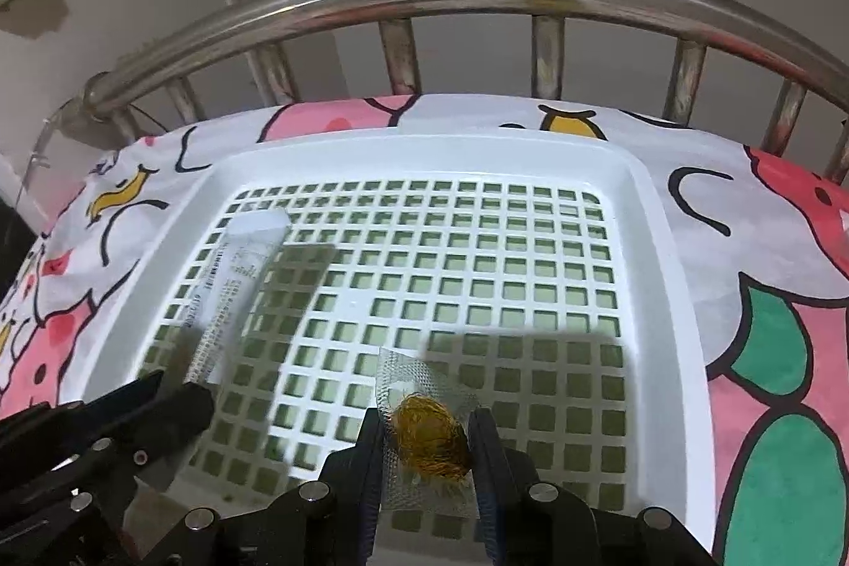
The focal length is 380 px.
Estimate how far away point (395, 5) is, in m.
0.244
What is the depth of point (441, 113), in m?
0.297
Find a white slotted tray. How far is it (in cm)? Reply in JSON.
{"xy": [518, 261], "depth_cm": 19.1}
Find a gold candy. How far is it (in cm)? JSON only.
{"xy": [431, 440], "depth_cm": 11.6}
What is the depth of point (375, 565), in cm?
12.0
